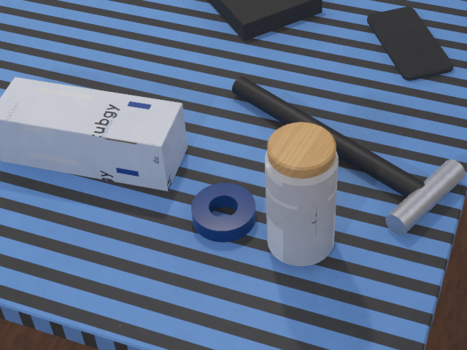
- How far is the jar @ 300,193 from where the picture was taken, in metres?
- about 0.837 m
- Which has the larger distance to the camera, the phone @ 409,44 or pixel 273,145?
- the phone @ 409,44
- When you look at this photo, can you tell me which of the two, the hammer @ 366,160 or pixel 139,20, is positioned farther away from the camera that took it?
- pixel 139,20
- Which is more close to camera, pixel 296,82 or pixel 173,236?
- pixel 173,236
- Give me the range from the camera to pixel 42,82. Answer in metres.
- about 1.040 m
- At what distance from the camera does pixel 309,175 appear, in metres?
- about 0.823 m
